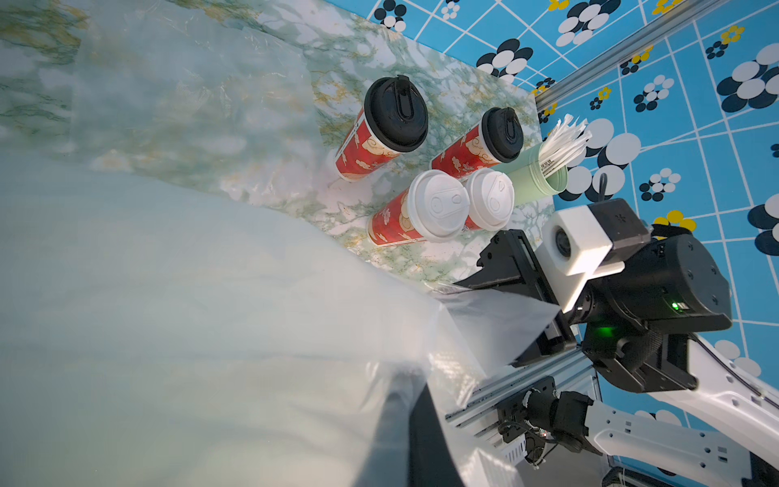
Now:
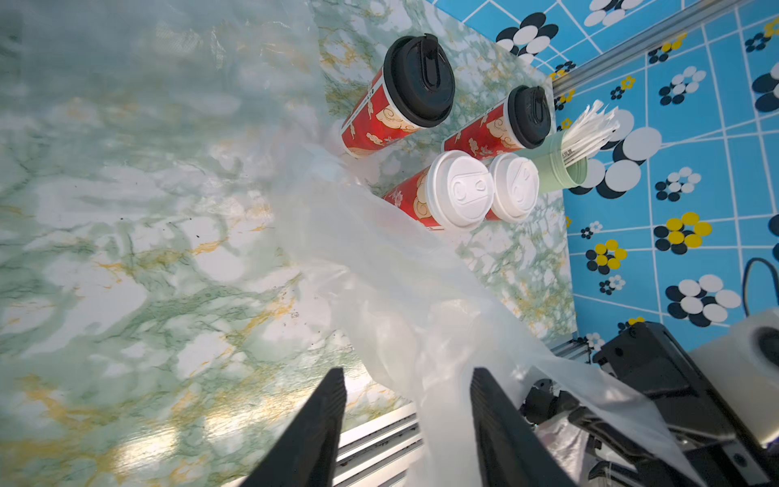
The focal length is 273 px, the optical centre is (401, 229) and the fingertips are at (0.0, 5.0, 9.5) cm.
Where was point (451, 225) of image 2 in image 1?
[432, 236]
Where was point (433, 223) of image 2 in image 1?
[417, 235]
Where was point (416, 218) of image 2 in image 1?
[402, 232]
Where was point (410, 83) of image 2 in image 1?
[387, 117]
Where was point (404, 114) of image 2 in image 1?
[384, 143]
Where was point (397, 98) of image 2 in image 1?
[377, 130]
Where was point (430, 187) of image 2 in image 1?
[410, 203]
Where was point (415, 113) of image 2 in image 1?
[393, 141]
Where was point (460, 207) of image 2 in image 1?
[438, 219]
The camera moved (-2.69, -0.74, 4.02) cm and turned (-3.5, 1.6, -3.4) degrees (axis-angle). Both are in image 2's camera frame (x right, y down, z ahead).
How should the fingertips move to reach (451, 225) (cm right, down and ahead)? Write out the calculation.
Match in image 1: (432, 236)
Lens distortion: small
Without the rotation = (432, 236) rotated by (3.5, -1.6, 3.4) degrees = (424, 221)
Disparity in x = 424 − 451 = -27 px
Pixels from centre = 424 − 401 = 23 px
Depth = (focal length × move right − pixels from centre × move ahead) ÷ disparity = (273 × (-2.69) − 23 × 4.02) ÷ (-27) = (-734.37 − 92.46) ÷ (-27) = -826.83 ÷ (-27) = 30.6 cm
Right of the camera = (x − centre x) × depth ÷ focal length = (451 − 401) × 30.6 ÷ 273 = 5.6 cm
Down from the camera = (y − centre y) × depth ÷ focal length = (225 − 229) × 30.6 ÷ 273 = -0.4 cm
Offset = (right, down, depth) − fingertips = (5.6, -0.4, 30.6) − (0.0, 5.0, 9.5) = (5.6, -5.4, 21.1) cm
Between the fingers? no
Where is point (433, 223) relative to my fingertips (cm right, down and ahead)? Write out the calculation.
Match in image 1: (417, 235)
Lens distortion: small
Without the rotation = (417, 235) rotated by (3.5, -1.6, 3.4) degrees = (409, 219)
Disparity in x = 409 − 433 = -24 px
Pixels from centre = 409 − 401 = 8 px
Depth = (focal length × move right − pixels from centre × move ahead) ÷ disparity = (273 × (-2.69) − 8 × 4.02) ÷ (-24) = (-734.37 − 32.16) ÷ (-24) = -766.53 ÷ (-24) = 31.9 cm
Right of the camera = (x − centre x) × depth ÷ focal length = (433 − 401) × 31.9 ÷ 273 = 3.7 cm
Down from the camera = (y − centre y) × depth ÷ focal length = (223 − 229) × 31.9 ÷ 273 = -0.7 cm
Offset = (right, down, depth) − fingertips = (3.7, -0.7, 31.9) − (0.0, 5.0, 9.5) = (3.7, -5.7, 22.4) cm
Between the fingers? no
